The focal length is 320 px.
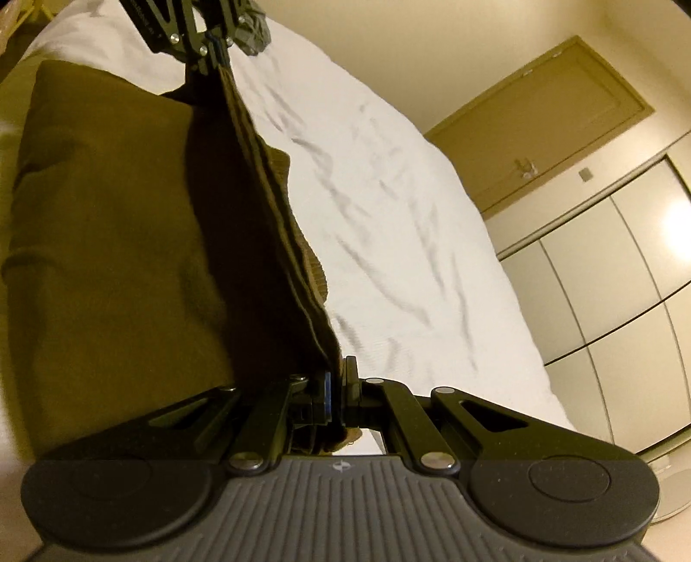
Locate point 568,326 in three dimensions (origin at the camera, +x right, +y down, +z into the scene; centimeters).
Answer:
(138.7, 18.0, 165.3)

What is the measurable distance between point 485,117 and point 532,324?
1.500 metres

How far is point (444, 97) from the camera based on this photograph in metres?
1.887

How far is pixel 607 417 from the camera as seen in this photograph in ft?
4.586

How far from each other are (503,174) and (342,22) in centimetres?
142.5

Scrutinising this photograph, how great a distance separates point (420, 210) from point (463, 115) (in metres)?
1.954

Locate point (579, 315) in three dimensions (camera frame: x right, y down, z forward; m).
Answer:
(1.443, 0.112, 1.611)

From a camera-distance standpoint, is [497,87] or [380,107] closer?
[380,107]

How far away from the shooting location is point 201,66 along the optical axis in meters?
0.208

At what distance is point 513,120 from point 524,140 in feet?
0.595

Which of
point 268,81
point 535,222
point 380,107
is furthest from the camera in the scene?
point 535,222

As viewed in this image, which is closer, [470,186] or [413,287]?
[413,287]

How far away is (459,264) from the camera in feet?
2.312

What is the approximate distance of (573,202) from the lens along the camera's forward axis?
163.0cm

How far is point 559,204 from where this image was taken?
5.564ft

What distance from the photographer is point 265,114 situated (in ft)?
1.389

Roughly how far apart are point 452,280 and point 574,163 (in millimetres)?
1800

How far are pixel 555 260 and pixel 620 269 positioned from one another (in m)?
0.459

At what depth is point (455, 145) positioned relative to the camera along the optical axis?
2.103 metres

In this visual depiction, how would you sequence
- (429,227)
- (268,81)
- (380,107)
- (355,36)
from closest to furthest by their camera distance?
1. (268,81)
2. (429,227)
3. (380,107)
4. (355,36)

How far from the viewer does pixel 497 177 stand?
1.942 meters

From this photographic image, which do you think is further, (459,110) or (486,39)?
(459,110)

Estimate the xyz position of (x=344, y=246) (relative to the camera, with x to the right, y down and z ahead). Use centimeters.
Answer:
(-0.1, -6.4, 41.0)
